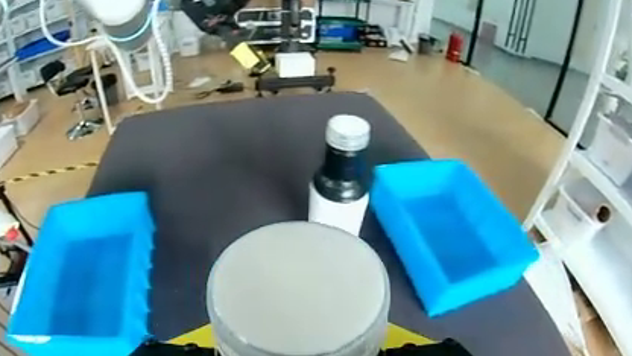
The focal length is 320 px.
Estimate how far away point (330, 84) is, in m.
2.665
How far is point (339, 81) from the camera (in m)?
3.000
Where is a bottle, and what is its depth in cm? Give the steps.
Position in the image: (341, 183)
Edges: (322, 166), (368, 179)
Apparent span = √((368 - 322)² + (179 - 166)²) = 48 px
Physical span ≈ 5.1 cm
Distance from the camera = focal length · physical span / apparent span = 320 · 5.1 / 48 = 34.0 cm
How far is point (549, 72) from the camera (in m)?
2.634
